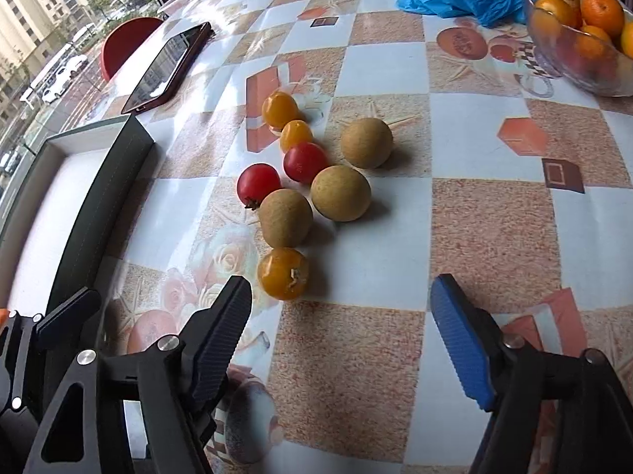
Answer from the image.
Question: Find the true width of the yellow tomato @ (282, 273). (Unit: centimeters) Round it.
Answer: 2

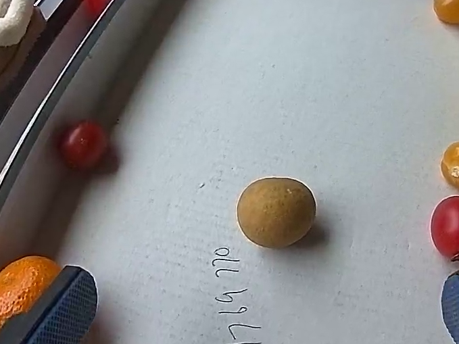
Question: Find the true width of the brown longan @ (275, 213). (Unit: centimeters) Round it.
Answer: 3

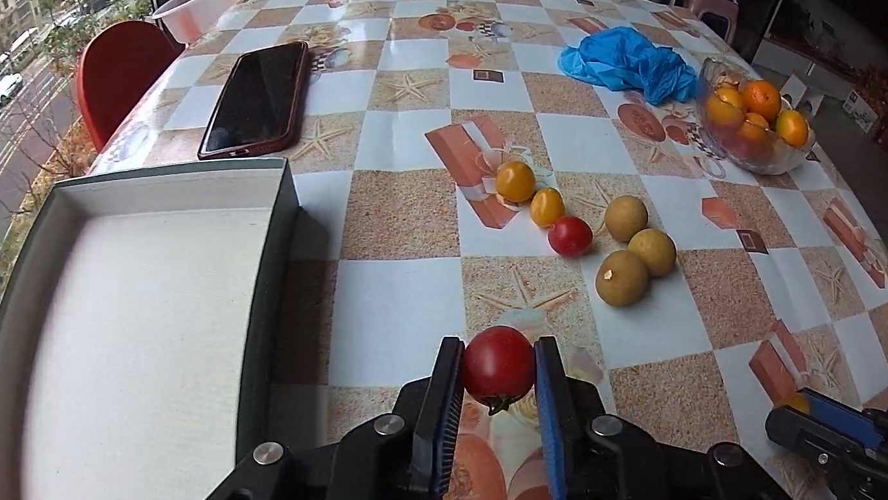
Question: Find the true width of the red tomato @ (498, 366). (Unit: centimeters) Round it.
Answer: 2

